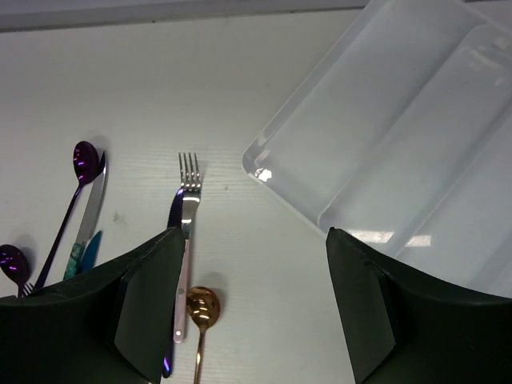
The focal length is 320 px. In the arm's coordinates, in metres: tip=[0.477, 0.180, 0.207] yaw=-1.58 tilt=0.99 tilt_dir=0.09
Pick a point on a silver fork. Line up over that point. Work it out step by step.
Silver fork: pixel (188, 173)
Where the gripper would land: (284, 232)
Offset right in the picture ≈ -0.113 m
Offset up in the picture ≈ 0.070 m
Picture right, in the arm's axes = (cos(yaw), sin(yaw)) = (cos(-1.58), sin(-1.58)) = (-0.009, -1.000)
Picture up, in the arm's axes = (-sin(yaw), cos(yaw)) = (1.000, -0.009)
Move = offset right · picture right + offset up · picture up = -0.113 · (-0.009, -1.000) + 0.070 · (1.000, -0.009) = (0.071, 0.112) m
Target = tip + move = (0.477, 0.180) + (0.071, 0.112) = (0.548, 0.292) m
Distance to move = √(0.071² + 0.112²) = 0.133 m
Lined up before moving (within 0.02 m)? 0.133 ≥ 0.02, so no
